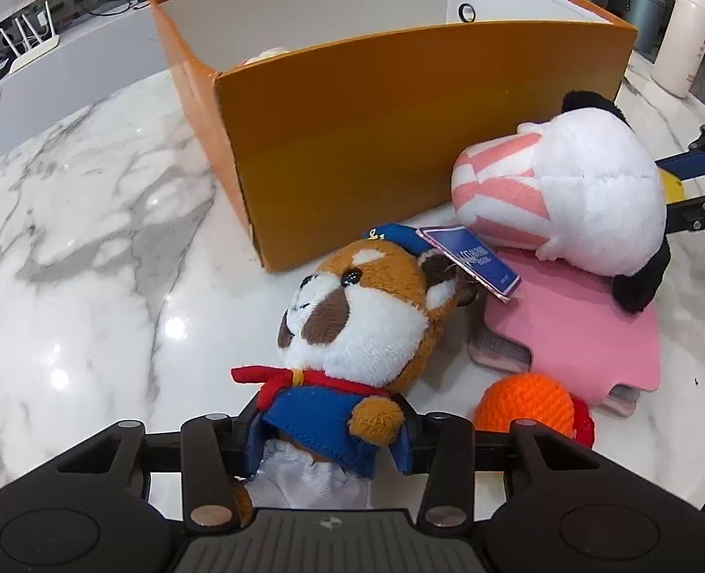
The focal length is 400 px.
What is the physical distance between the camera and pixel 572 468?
76mm

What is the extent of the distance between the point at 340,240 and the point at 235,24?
0.215m

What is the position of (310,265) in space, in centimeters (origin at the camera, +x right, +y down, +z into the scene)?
(-2.2, -1.1, 20.9)

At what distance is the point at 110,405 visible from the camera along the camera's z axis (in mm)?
165

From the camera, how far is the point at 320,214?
185mm

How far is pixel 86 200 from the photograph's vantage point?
0.810 feet

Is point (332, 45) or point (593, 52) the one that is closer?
point (332, 45)

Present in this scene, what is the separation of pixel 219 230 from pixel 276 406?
5.58 inches

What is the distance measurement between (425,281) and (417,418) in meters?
0.044

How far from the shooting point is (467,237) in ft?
0.497

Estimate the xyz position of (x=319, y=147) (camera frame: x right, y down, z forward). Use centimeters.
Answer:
(-1.3, -5.6, 15.3)

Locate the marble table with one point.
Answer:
(60, 268)

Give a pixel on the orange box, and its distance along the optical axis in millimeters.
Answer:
[408,124], 167 millimeters

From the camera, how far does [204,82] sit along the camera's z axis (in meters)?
0.121

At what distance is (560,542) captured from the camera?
4.8 cm

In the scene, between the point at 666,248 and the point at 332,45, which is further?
the point at 666,248

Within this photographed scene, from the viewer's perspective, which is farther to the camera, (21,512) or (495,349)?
(495,349)

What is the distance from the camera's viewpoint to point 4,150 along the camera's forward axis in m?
0.925

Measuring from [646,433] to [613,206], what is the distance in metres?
0.117
